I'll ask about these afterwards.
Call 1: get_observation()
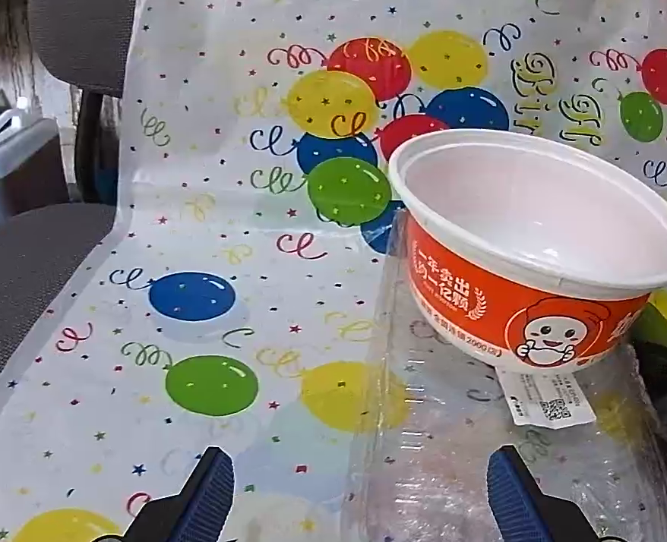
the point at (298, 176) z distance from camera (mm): 299
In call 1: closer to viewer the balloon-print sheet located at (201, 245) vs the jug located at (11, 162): balloon-print sheet
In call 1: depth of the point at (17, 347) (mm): 203
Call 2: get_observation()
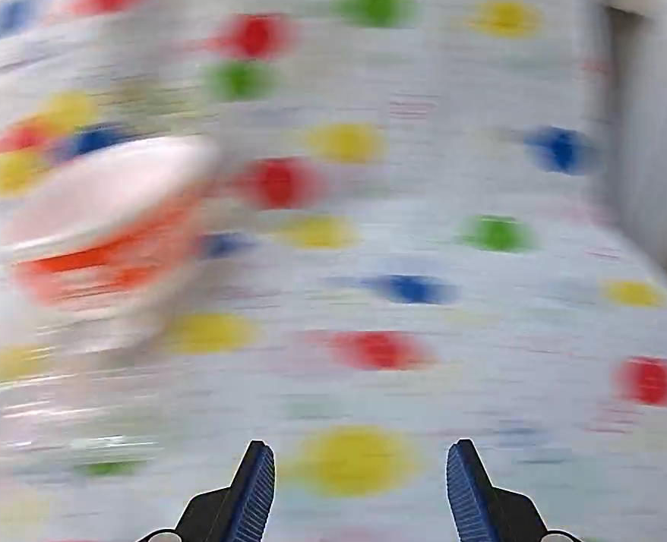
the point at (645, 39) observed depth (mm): 482
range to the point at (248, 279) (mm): 329
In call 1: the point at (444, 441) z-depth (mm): 178
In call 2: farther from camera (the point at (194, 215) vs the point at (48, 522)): point at (194, 215)
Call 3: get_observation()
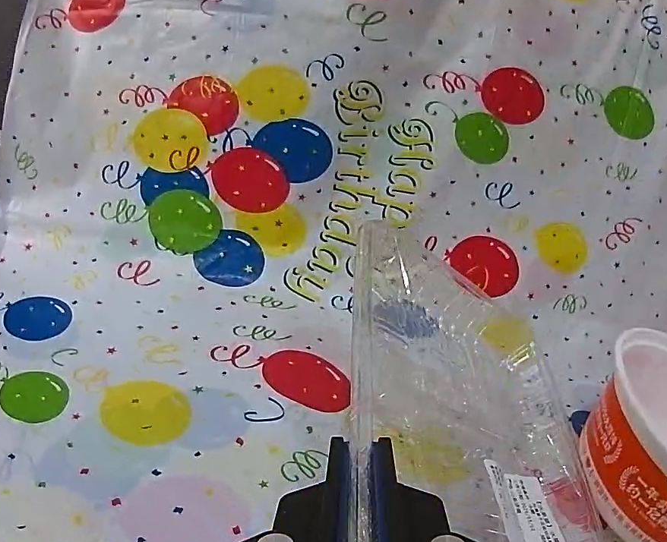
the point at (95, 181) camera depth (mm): 301
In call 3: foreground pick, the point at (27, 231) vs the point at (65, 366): point at (65, 366)
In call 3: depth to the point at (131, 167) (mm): 301
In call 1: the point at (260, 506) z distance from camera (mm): 154
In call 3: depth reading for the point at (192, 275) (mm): 308
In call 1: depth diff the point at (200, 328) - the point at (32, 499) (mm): 93
